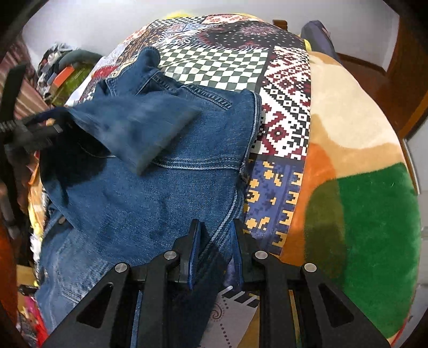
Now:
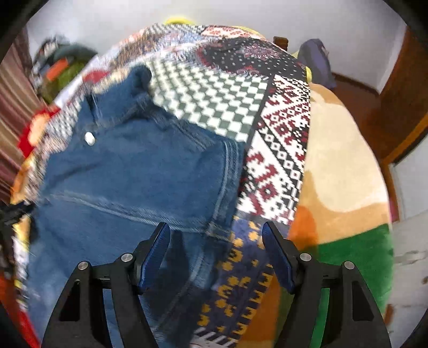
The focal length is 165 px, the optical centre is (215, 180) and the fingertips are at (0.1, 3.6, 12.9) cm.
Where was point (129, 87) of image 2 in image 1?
[141, 66]
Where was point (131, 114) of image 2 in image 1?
[145, 87]
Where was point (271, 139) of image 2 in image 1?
[276, 92]
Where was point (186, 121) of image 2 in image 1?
[196, 85]
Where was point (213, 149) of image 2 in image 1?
[225, 103]
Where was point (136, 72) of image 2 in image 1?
[146, 53]
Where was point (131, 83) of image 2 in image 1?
[143, 63]
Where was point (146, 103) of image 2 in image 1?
[159, 76]
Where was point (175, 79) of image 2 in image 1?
[183, 58]
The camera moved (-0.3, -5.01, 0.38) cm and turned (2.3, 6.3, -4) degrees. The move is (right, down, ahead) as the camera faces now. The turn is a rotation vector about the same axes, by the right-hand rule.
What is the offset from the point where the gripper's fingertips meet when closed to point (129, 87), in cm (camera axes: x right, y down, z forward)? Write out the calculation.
In image 1: (141, 66)
Lens distortion: too large to triangulate
Depth by eye ≈ 19.0 cm
Right of the camera ≈ -12.7 cm
Down from the camera ≈ -13.7 cm
From the fingertips = (right, down, depth) - fingertips = (-12.7, -13.7, 19.0) - (0.1, 3.6, 12.9) = (-12.8, -17.3, 6.1) cm
Would closing now pinch that exact spot? no
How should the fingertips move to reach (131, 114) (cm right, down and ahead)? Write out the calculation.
In image 1: (145, 87)
Lens distortion: too large to triangulate
Depth by eye ≈ 20.3 cm
Right of the camera ≈ -12.2 cm
Down from the camera ≈ -9.6 cm
From the fingertips = (right, down, depth) - fingertips = (-12.2, -9.6, 20.3) - (0.1, 3.6, 12.9) = (-12.3, -13.2, 7.4) cm
Would closing now pinch that exact spot? no
